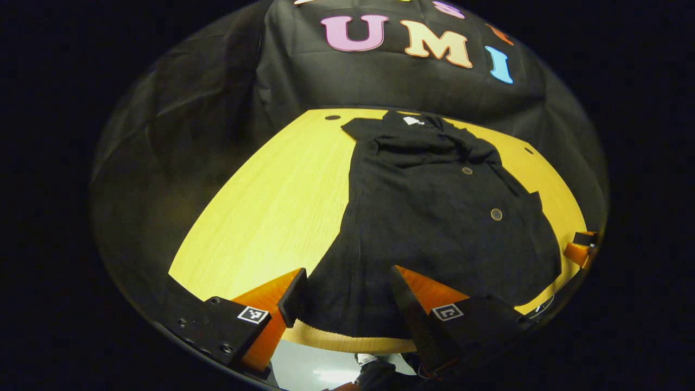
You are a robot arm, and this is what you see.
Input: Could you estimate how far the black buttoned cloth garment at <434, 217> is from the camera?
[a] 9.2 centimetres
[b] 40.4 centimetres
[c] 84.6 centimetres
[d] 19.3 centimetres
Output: d
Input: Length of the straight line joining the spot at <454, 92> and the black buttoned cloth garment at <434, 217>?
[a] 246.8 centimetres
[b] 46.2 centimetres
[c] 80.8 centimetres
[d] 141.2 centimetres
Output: c
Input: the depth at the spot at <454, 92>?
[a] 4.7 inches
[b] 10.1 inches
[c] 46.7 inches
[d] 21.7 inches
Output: d
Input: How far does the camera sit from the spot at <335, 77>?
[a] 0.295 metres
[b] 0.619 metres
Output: b
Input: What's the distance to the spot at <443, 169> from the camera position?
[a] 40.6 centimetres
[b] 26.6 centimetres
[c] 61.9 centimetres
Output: b
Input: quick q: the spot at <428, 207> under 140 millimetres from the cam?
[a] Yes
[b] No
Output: b
